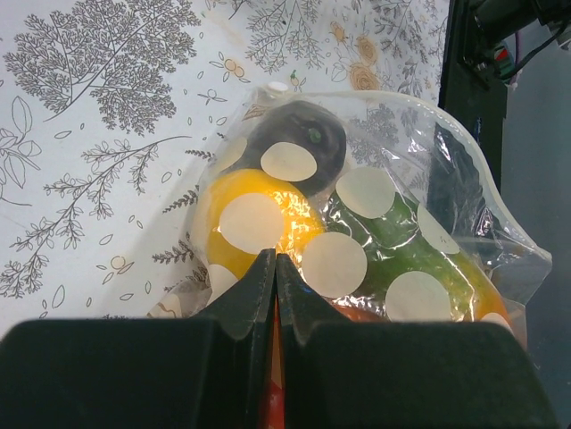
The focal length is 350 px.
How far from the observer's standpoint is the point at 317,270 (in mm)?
154

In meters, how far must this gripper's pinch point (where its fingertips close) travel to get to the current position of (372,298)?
0.05

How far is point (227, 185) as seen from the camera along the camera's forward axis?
173mm

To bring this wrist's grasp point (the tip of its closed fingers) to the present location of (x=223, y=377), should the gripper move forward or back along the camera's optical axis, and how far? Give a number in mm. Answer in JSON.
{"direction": "back", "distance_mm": 112}

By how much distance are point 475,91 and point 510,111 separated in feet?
0.31

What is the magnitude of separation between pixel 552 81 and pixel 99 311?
2.654 feet

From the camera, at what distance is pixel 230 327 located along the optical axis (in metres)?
0.07

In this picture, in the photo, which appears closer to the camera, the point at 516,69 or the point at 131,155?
the point at 131,155

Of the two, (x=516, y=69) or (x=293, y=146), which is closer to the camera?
(x=293, y=146)

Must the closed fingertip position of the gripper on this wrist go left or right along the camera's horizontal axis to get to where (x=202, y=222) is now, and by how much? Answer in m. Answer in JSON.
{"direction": "left", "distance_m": 0.036}

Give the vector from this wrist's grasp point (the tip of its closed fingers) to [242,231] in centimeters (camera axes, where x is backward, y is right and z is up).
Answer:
(-0.7, -1.5, 1.2)

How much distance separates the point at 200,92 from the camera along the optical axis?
0.24m

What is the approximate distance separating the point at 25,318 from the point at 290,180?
0.472 ft

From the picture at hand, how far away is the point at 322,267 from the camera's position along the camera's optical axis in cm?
15.5

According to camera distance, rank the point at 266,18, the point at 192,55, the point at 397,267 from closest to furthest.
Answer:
the point at 397,267 < the point at 192,55 < the point at 266,18

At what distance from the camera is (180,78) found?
236mm

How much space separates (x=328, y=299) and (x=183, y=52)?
19.6 centimetres

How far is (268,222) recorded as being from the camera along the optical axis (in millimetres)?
160

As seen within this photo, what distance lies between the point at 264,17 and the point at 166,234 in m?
0.20

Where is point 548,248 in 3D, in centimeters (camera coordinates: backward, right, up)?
(-48.4, 37.8, -4.2)

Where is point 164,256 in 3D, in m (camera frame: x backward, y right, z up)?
(-0.206, -0.067, -0.023)

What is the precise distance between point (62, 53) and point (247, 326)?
0.688ft

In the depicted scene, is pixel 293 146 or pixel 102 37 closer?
pixel 293 146

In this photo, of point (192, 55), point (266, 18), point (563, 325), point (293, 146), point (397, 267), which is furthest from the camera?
point (563, 325)

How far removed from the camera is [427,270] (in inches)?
6.27

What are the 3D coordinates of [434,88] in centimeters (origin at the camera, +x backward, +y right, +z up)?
(-40.9, 18.4, 15.2)

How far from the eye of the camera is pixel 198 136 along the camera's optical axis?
0.769 ft
